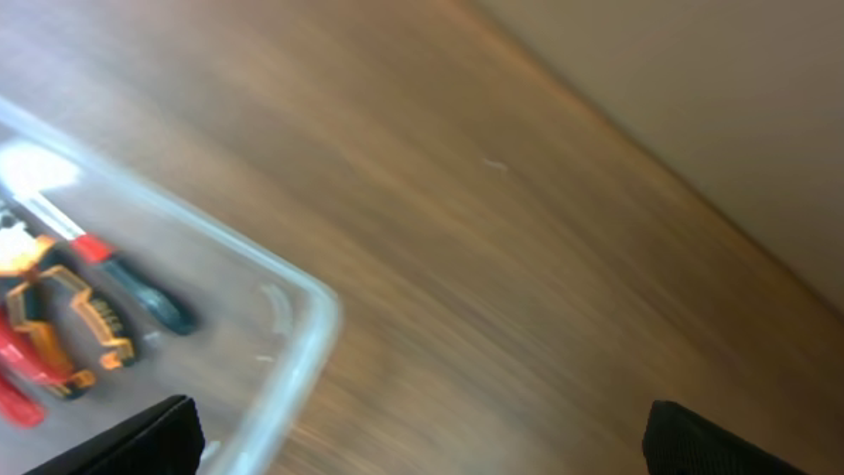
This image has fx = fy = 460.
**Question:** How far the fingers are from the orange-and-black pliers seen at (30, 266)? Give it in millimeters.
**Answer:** Around 328 mm to the orange-and-black pliers seen at (30, 266).

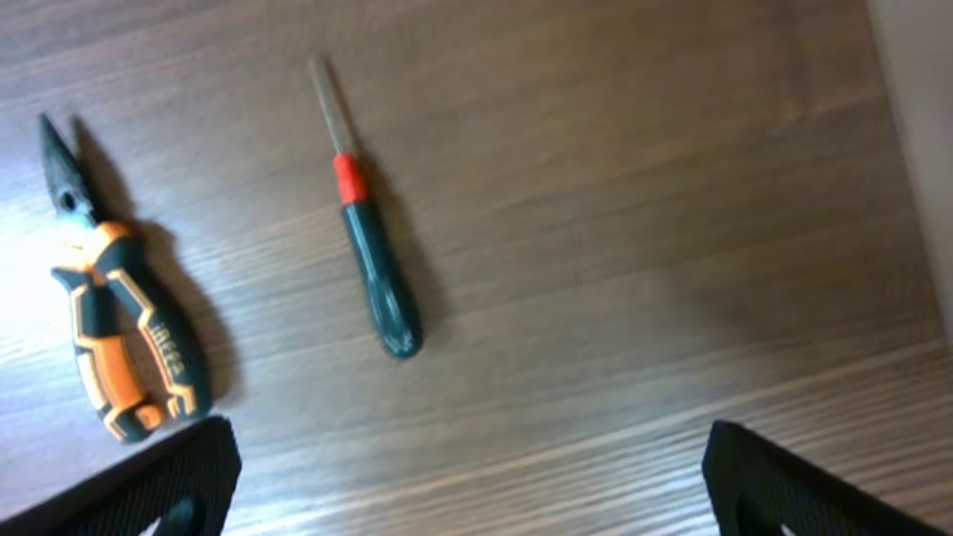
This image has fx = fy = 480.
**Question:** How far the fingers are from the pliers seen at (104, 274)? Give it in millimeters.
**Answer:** Around 220 mm to the pliers seen at (104, 274).

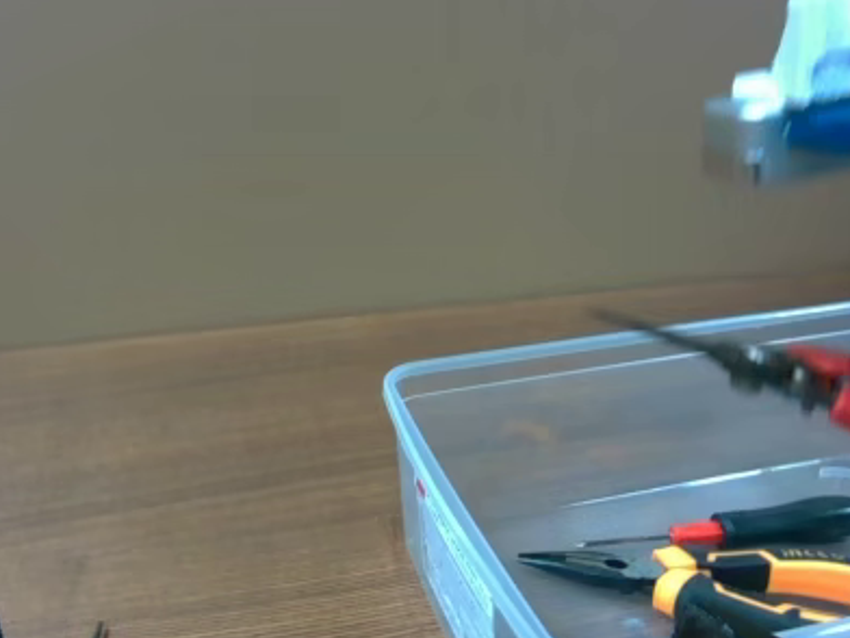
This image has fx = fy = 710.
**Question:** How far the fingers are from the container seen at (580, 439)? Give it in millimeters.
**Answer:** Around 302 mm to the container seen at (580, 439).

